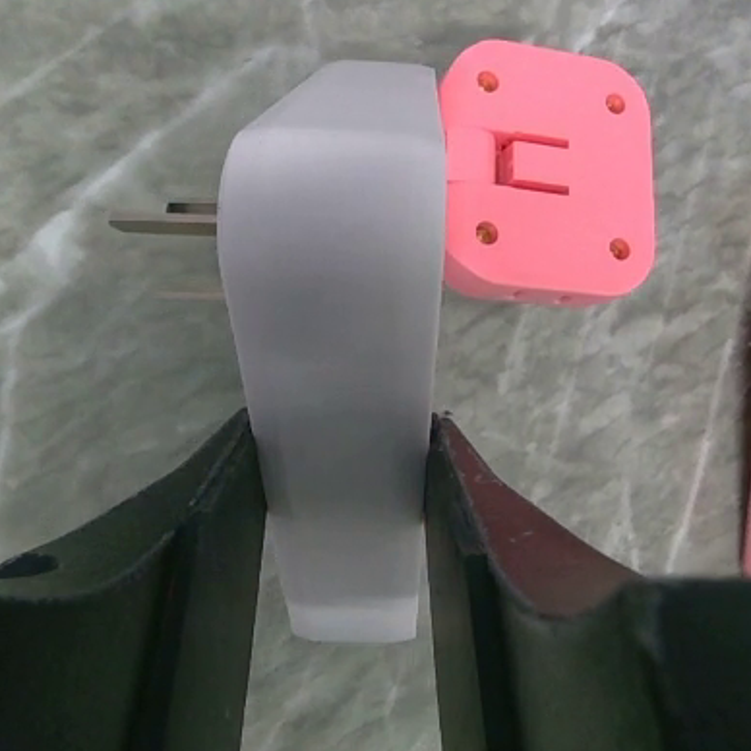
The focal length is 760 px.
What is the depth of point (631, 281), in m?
0.19
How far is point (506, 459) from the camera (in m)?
0.27
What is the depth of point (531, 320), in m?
0.27
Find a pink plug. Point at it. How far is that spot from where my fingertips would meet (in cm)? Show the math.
Where the fingertips would meet: pixel (350, 430), depth: about 14.9 cm
Pink plug: pixel (544, 122), depth: about 19.0 cm
Ahead = object depth - fingertip depth = 19.0 - 14.9 = 4.1 cm
Right of the fingertips: about 4.7 cm
Down from the fingertips: about -7.2 cm
Straight-line distance = sqrt(ahead^2 + right^2 + down^2) = sqrt(4.1^2 + 4.7^2 + (-7.2)^2) = 9.5 cm
